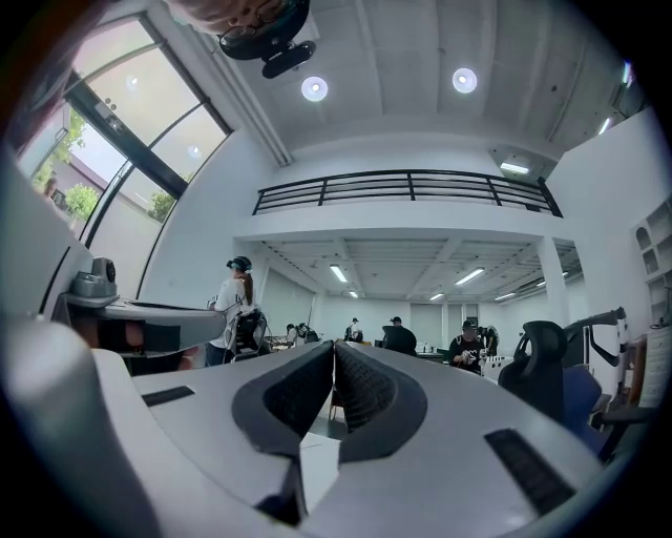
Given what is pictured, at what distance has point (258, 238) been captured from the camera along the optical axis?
8.527 feet

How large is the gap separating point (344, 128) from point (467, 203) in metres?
3.246

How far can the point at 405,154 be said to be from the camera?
2640 millimetres

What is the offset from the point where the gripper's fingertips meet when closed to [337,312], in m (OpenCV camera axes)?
(0.053, 1.879, 6.198)

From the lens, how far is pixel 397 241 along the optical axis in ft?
8.473

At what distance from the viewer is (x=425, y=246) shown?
257.9 cm

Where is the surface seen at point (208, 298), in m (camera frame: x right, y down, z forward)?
(-2.096, 0.550, 2.145)

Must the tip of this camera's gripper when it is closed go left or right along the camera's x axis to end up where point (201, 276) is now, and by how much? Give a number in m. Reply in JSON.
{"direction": "left", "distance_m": 2.116}

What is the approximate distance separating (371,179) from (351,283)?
3355 mm

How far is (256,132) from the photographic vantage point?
267.2cm

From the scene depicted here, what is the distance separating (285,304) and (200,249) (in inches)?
113.99

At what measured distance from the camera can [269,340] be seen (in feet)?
11.659

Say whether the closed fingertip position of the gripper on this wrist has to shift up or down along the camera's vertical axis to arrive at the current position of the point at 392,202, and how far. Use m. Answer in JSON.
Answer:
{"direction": "up", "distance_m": 0.909}

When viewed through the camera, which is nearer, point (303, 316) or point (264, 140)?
point (264, 140)

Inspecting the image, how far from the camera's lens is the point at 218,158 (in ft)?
6.811

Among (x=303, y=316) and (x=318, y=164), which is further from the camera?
(x=303, y=316)

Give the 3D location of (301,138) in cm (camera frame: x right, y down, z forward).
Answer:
(-90.0, -331.6, 341.6)

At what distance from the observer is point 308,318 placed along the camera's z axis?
234.84 inches

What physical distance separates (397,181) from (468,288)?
4342 mm

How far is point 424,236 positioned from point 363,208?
0.923 metres

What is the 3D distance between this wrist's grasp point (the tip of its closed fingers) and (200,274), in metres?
2.850

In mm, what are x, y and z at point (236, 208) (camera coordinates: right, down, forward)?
(-1914, -1092, 2648)

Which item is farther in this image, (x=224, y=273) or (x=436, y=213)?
(x=224, y=273)

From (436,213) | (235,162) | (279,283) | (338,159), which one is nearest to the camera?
(436,213)

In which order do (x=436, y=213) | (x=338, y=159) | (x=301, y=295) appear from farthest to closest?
1. (x=301, y=295)
2. (x=338, y=159)
3. (x=436, y=213)

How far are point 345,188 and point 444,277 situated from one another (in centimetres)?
343.0

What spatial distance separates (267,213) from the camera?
2566 millimetres
